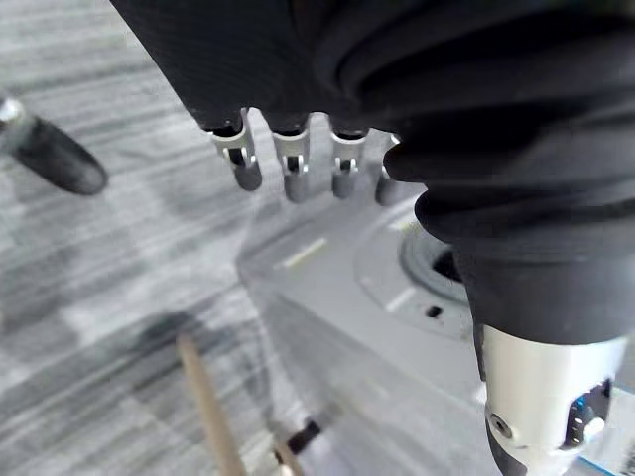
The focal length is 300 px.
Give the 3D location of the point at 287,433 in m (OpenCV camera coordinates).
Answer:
(-0.100, 0.496, 0.798)

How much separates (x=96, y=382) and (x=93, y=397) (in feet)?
0.091

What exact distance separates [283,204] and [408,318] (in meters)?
0.443

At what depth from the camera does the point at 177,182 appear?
54.9 centimetres

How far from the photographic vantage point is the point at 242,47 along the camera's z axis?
0.066 m

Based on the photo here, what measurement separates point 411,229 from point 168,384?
1.815 ft

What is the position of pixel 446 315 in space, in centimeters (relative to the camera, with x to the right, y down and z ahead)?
(12.2, 6.9, 30.0)

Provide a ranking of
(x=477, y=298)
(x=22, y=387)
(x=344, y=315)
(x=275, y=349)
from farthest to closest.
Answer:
(x=275, y=349)
(x=22, y=387)
(x=344, y=315)
(x=477, y=298)

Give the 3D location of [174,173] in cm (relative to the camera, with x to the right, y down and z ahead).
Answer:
(-27.2, -13.4, 54.3)

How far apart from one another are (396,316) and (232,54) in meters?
0.298

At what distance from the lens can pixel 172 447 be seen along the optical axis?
62.3cm

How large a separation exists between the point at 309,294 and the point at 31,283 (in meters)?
0.431

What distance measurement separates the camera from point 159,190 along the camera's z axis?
53.6 cm

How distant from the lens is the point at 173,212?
21.83 inches

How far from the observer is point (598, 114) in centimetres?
4.2

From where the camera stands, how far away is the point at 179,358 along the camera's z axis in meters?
0.603

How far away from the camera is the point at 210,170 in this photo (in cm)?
57.8

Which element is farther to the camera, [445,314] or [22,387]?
[22,387]

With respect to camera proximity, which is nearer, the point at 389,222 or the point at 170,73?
the point at 170,73

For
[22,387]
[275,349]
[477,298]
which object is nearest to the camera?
[477,298]

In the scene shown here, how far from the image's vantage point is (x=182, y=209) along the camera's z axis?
0.562 m

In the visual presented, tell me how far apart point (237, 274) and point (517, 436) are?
1.995 ft
